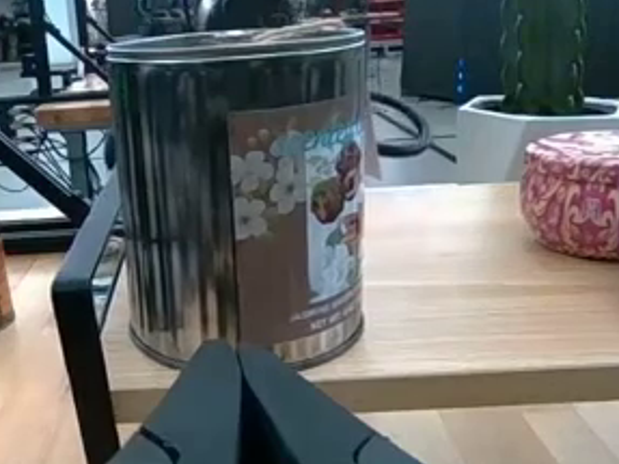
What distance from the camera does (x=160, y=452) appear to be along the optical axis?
0.067 metres

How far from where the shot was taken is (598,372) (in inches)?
8.05

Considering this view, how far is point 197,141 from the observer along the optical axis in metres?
0.173

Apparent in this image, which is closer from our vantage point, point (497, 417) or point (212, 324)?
point (212, 324)

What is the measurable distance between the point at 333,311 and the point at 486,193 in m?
0.195

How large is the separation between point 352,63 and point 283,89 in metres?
0.023

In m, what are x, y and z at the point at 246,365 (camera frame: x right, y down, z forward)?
(-0.009, 0.018, 0.095)

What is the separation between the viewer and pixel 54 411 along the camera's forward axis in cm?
43.4

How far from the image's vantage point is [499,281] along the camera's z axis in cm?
26.3

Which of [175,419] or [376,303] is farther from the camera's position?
[376,303]

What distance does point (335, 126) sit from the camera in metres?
0.183

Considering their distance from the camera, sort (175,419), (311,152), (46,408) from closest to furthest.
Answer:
(175,419) → (311,152) → (46,408)

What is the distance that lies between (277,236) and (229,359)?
88 millimetres

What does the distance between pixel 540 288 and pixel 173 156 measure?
0.467 feet

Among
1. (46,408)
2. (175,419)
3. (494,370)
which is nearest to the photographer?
(175,419)

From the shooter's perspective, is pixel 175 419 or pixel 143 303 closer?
pixel 175 419

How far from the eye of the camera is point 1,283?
1.778 ft

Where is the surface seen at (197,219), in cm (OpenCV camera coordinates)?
(-3.0, -0.3, 18.1)

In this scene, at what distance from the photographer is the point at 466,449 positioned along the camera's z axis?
0.416 metres

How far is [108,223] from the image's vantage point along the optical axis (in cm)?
21.7

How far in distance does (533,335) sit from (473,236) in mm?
94

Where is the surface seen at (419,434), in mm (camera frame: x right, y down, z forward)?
(63, 120, 427)

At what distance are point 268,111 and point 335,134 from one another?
21 mm
